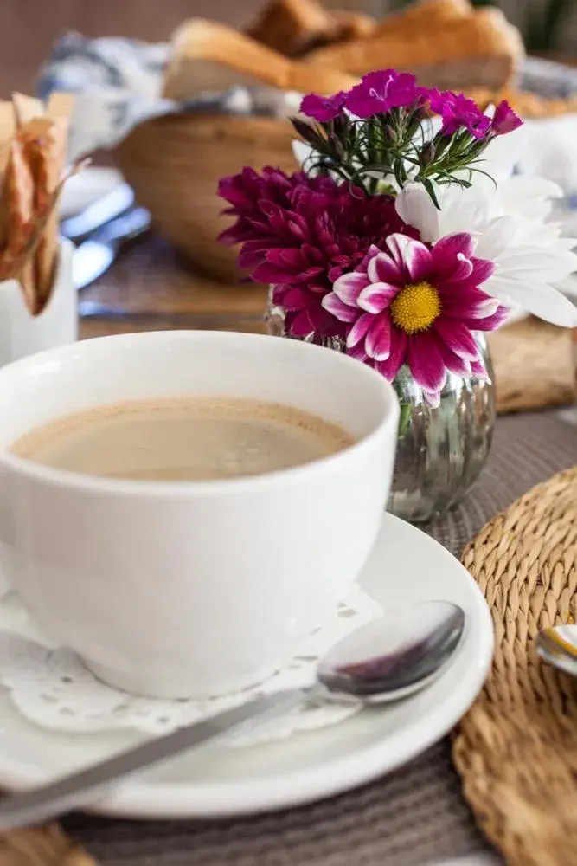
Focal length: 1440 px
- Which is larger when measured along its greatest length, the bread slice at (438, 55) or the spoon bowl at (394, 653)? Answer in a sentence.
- Between the bread slice at (438, 55) and the spoon bowl at (394, 653), the one that would be longer end to end is the bread slice.
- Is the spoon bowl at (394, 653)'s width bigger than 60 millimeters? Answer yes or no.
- no
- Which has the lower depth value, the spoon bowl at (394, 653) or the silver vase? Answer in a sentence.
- Looking at the spoon bowl at (394, 653) and the silver vase, the camera sits closer to the spoon bowl.
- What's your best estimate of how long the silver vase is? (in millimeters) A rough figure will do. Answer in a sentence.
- The length of the silver vase is about 104 millimeters.
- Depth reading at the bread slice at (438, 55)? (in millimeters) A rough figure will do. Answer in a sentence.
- From the lens, the bread slice at (438, 55) is about 779 millimeters away.
